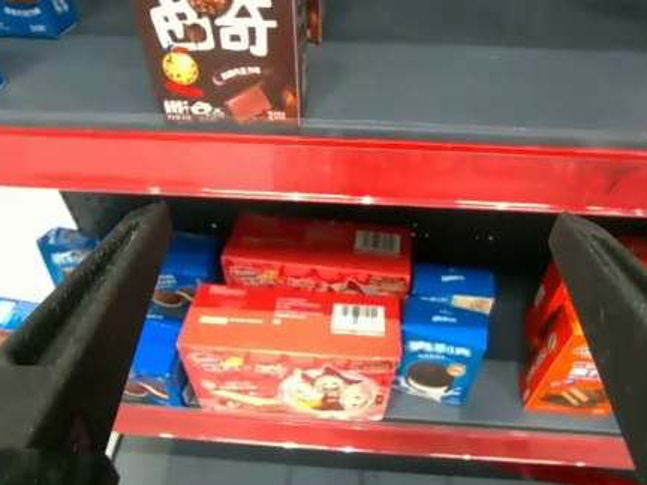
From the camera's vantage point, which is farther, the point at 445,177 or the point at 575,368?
the point at 575,368

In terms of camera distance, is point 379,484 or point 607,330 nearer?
point 607,330

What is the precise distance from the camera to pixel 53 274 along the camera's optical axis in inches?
27.02

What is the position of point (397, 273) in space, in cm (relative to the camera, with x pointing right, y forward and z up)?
(8.5, 56.4, -3.5)

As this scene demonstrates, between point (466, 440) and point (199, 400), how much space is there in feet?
1.071

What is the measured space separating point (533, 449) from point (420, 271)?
267mm

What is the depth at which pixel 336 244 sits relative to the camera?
596 millimetres

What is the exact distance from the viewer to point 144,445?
971 mm

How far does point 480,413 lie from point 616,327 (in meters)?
0.552

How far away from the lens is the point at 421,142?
0.954 feet

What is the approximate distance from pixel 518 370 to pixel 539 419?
0.065 metres

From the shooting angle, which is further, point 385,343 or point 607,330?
point 385,343

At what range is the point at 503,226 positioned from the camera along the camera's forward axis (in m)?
0.736

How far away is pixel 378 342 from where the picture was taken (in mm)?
507

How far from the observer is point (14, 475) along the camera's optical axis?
0.064 metres

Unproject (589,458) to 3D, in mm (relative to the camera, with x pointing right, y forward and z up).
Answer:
(329, 601, -268)

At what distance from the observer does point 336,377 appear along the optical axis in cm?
52.4

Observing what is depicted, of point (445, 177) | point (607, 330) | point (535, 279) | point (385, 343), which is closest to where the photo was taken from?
point (607, 330)

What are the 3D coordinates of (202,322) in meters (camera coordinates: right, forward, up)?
(-0.128, 0.522, -0.086)

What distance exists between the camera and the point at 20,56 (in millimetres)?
369

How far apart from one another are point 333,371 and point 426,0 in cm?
37.2

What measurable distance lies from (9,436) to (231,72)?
255mm

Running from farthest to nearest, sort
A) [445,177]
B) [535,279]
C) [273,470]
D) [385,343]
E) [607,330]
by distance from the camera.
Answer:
1. [273,470]
2. [535,279]
3. [385,343]
4. [445,177]
5. [607,330]
